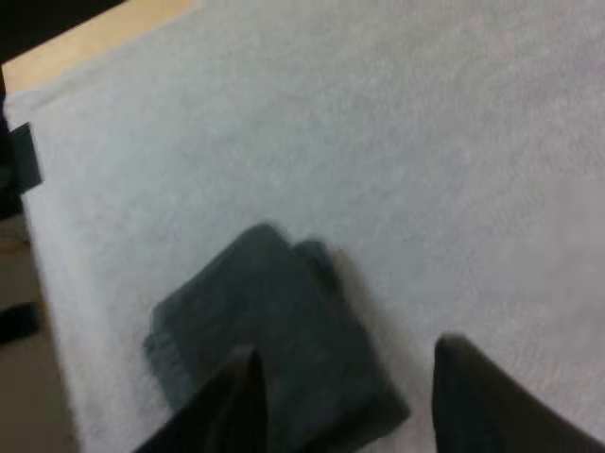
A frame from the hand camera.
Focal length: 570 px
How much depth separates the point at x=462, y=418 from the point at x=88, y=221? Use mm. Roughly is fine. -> 362 mm
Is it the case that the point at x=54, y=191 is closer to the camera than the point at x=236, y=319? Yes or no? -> no
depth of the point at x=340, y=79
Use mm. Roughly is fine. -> 442 mm
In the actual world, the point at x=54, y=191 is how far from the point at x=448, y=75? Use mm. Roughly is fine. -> 323 mm
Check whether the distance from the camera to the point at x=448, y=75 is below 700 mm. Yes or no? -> yes
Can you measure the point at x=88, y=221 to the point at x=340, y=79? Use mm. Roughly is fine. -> 226 mm
